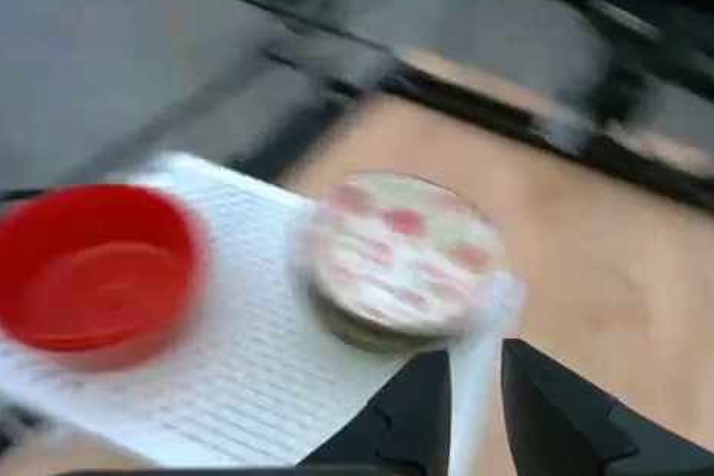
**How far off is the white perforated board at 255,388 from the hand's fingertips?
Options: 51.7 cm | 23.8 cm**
23.8 cm

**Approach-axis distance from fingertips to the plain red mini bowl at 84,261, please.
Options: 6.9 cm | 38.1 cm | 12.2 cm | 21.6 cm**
21.6 cm

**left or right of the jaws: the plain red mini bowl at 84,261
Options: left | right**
left

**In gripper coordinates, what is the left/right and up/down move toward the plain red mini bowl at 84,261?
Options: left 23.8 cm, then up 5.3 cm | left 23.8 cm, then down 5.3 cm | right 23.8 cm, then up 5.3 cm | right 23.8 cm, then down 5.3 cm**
left 23.8 cm, then down 5.3 cm

